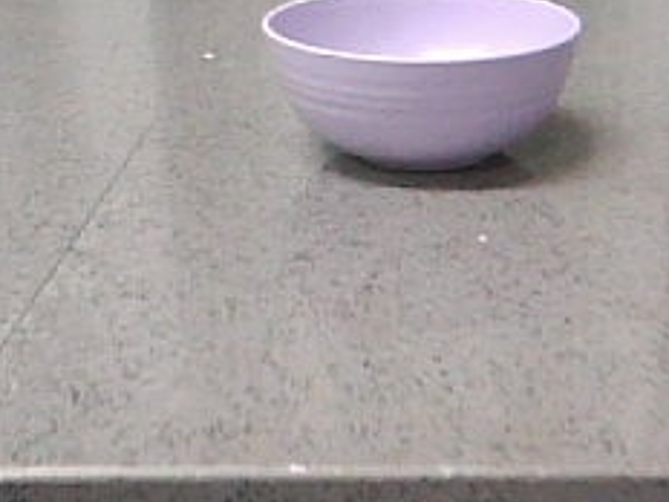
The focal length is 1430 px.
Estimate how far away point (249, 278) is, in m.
0.491
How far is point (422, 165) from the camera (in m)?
0.583
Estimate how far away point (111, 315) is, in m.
0.463
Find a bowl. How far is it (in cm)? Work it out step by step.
Pixel: (410, 73)
Endpoints: (281, 77), (566, 77)
Size in the image = 566 − 281 = 285 px
Physical size ≈ 11.4 cm
Depth = focal length × physical size / size in the image = 1430 × 11.4 / 285 = 57.2 cm
